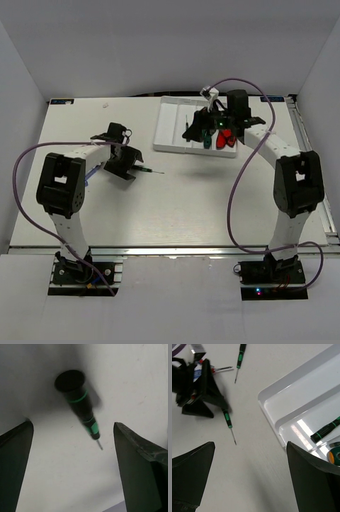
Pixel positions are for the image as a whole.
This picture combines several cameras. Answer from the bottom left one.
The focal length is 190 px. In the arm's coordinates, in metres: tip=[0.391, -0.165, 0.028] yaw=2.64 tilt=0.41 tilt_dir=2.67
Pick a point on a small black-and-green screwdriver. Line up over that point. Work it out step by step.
Small black-and-green screwdriver: pixel (79, 405)
Spot straight below the gripper: (66, 414)
Error right in the picture: about 0.004 m
Error up in the picture: about 0.030 m
Picture right, in the arm's axes = (cos(yaw), sin(yaw)) = (cos(2.64), sin(2.64)) = (-0.877, 0.481)
Picture up, in the arm's axes = (-sin(yaw), cos(yaw)) = (-0.481, -0.877)
Move = error right * picture right + error up * picture up = 0.004 * (-0.877, 0.481) + 0.030 * (-0.481, -0.877) = (-0.018, -0.024) m
New position = tip + move = (0.391, -0.165) + (-0.018, -0.024) = (0.373, -0.189) m
Length of the move = sqrt((-0.018)^2 + (-0.024)^2) = 0.030 m
Lined up before moving (within 0.02 m)? 0.030 >= 0.02, so no
